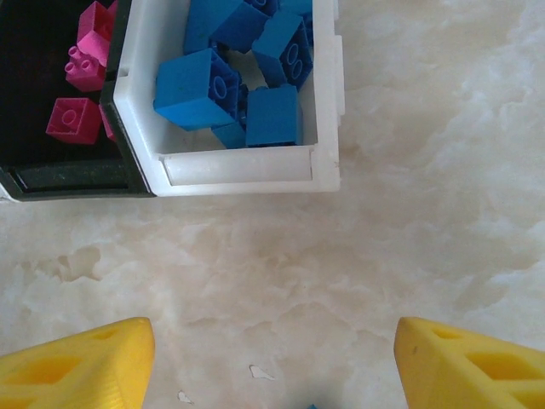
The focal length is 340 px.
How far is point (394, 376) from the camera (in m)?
0.186
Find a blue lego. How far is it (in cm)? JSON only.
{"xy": [281, 50], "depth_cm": 20.0}
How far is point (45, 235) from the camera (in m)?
0.272
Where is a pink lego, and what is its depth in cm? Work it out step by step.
Position in the image: (74, 121)
Edges: (69, 142), (80, 98)
Apparent size = √((80 - 69)² + (142 - 98)²) = 45 px
Real size ≈ 3.6 cm
Distance from the camera = focal length × real size / apparent size = 340 × 3.6 / 45 = 27.2 cm
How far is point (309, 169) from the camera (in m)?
0.189
